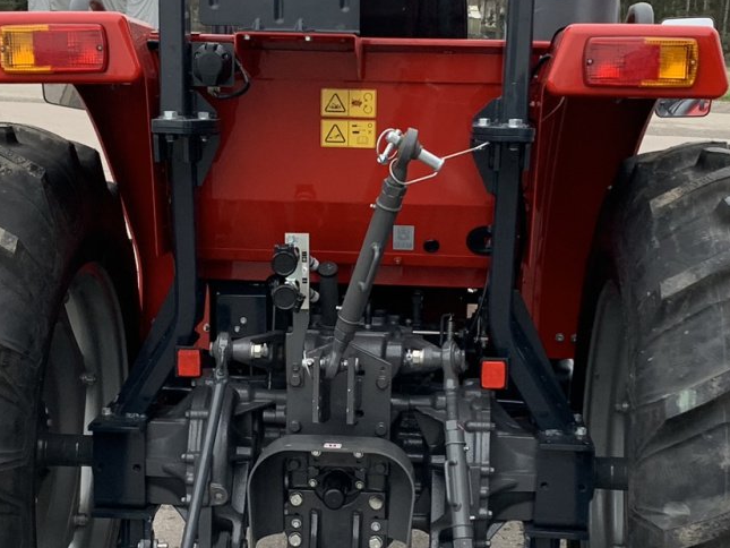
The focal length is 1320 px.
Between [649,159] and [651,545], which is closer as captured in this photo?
[651,545]

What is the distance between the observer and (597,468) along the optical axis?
300cm

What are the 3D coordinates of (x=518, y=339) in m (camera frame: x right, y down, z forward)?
(0.37, 0.16, 3.19)

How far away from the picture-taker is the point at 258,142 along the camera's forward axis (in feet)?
10.8

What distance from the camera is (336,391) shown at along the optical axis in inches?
119

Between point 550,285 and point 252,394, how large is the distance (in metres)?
0.91

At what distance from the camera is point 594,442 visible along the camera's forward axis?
11.7 feet

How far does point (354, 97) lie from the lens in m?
3.22

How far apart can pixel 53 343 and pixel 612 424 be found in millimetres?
1445

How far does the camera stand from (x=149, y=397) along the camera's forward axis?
3.20 meters

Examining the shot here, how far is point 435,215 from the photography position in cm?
331

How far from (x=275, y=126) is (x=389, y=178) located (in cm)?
64

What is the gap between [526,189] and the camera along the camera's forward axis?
3.32 m

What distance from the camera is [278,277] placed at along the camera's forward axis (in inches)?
127

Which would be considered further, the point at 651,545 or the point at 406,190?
the point at 406,190

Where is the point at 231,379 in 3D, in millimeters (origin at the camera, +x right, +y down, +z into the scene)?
(-326, 259, 3205)

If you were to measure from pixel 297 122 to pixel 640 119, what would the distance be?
2.70ft

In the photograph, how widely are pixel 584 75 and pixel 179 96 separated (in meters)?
0.88

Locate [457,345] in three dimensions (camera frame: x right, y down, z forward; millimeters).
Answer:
(238, 185, 3376)

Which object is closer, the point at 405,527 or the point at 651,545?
the point at 651,545

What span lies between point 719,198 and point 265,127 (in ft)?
3.65
